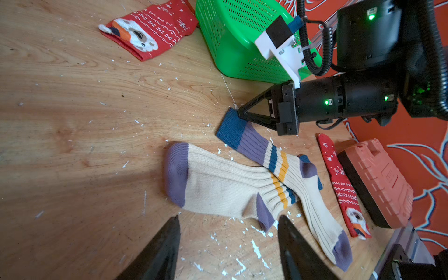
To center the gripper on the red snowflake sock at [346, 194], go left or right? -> right
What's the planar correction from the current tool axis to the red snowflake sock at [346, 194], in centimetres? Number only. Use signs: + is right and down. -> [28.0, 19.2]
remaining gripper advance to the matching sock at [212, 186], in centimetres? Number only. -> 8.9
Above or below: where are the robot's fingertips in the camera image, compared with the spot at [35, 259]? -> above
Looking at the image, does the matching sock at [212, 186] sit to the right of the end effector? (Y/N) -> N
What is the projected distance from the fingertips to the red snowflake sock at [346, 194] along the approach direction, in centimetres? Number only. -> 20.7
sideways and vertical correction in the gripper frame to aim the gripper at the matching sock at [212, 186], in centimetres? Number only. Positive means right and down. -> [-1.8, 5.6]
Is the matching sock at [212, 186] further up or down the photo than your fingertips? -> up
